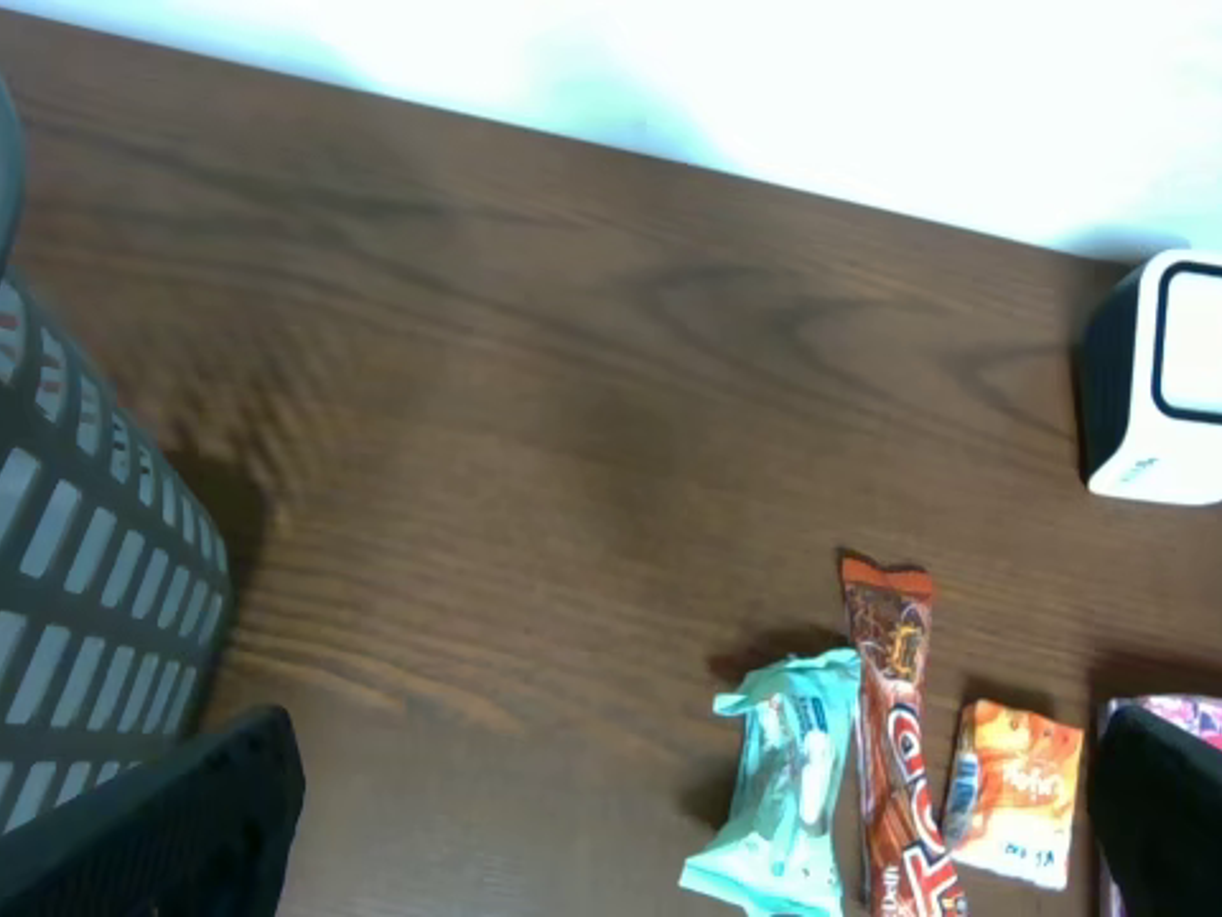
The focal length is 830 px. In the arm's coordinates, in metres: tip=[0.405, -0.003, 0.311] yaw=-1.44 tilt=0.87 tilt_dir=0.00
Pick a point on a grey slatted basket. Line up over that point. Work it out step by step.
Grey slatted basket: pixel (52, 559)
Going straight down, the gripper lands at: (584, 796)
Offset right in the picture ≈ -0.157 m
Offset up in the picture ≈ 0.057 m
Picture right, in the arm's axes = (cos(yaw), sin(yaw)) = (cos(-1.44), sin(-1.44)) = (0.130, -0.991)
Picture up, in the arm's axes = (-sin(yaw), cos(yaw)) = (0.991, 0.130)
Move = offset right × picture right + offset up × picture up = -0.157 × (0.130, -0.991) + 0.057 × (0.991, 0.130) = (0.036, 0.163) m
Goal = tip + move = (0.405, -0.003) + (0.036, 0.163) = (0.441, 0.160) m
Distance to move = √(0.036² + 0.163²) = 0.167 m
Lined up before moving (within 0.02 m)? 0.167 ≥ 0.02, so no
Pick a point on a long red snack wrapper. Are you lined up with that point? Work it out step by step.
Long red snack wrapper: pixel (910, 877)
Going straight down, the gripper lands at: (584, 796)
Offset right in the picture ≈ 0.145 m
Offset up in the picture ≈ -0.033 m
Picture right, in the arm's axes = (cos(yaw), sin(yaw)) = (cos(-1.44), sin(-1.44)) = (0.130, -0.991)
Picture up, in the arm's axes = (-sin(yaw), cos(yaw)) = (0.991, 0.130)
Move = offset right × picture right + offset up × picture up = 0.145 × (0.130, -0.991) + (-0.033) × (0.991, 0.130) = (-0.014, -0.148) m
Goal = tip + move = (0.405, -0.003) + (-0.014, -0.148) = (0.391, -0.151) m
Distance to move = √((-0.014)² + (-0.148)²) = 0.149 m
Lined up (within 0.02 m)? 0.149 ≥ 0.02, so no
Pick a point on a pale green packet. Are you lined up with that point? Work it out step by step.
Pale green packet: pixel (765, 867)
Going straight down, the gripper lands at: (584, 796)
Offset right in the picture ≈ 0.076 m
Offset up in the picture ≈ -0.028 m
Picture right, in the arm's axes = (cos(yaw), sin(yaw)) = (cos(-1.44), sin(-1.44)) = (0.130, -0.991)
Picture up, in the arm's axes = (-sin(yaw), cos(yaw)) = (0.991, 0.130)
Move = offset right × picture right + offset up × picture up = 0.076 × (0.130, -0.991) + (-0.028) × (0.991, 0.130) = (-0.018, -0.079) m
Goal = tip + move = (0.405, -0.003) + (-0.018, -0.079) = (0.387, -0.082) m
Distance to move = √((-0.018)² + (-0.079)²) = 0.081 m
Lined up (within 0.02 m)? 0.081 ≥ 0.02, so no
